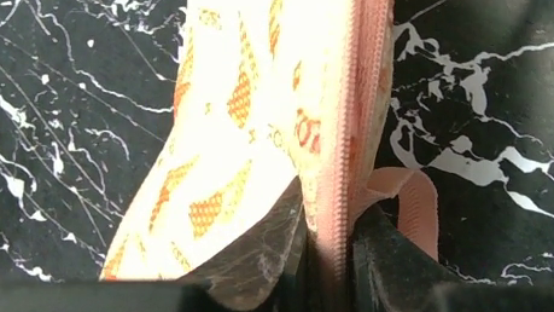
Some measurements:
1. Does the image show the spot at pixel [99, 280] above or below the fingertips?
below
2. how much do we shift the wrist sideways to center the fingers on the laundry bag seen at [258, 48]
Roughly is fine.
2 cm left
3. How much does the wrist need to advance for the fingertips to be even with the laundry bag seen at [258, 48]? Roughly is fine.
3 cm
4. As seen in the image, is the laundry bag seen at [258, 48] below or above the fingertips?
above
